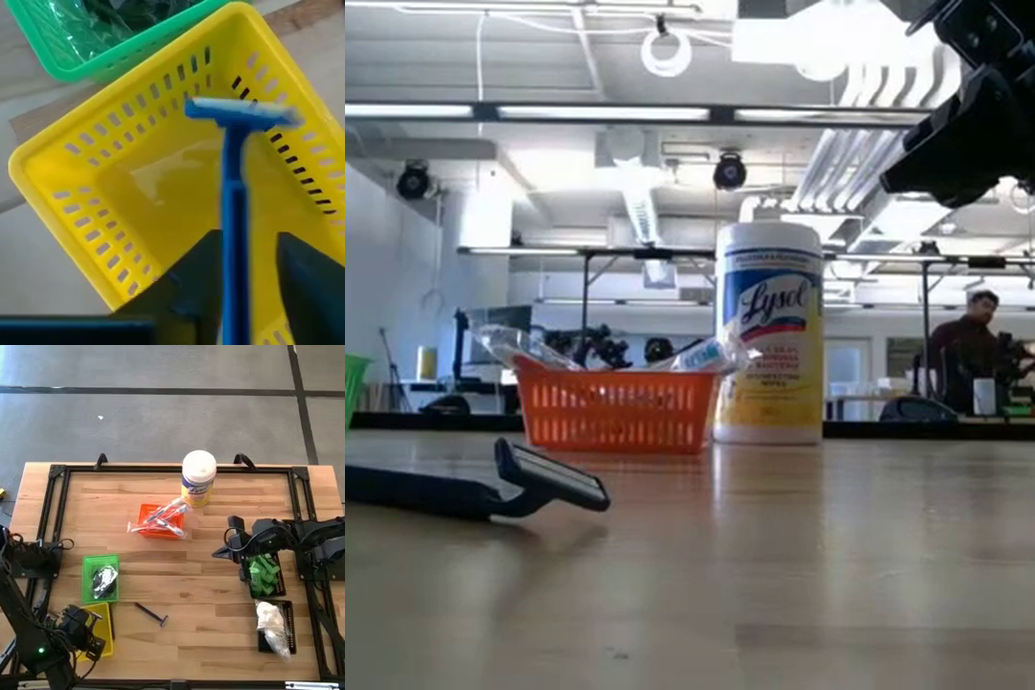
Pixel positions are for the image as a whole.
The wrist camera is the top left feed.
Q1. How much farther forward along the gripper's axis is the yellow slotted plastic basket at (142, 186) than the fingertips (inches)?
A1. 3.1

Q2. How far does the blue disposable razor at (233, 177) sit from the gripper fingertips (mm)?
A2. 24

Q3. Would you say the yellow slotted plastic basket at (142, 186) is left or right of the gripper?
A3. left

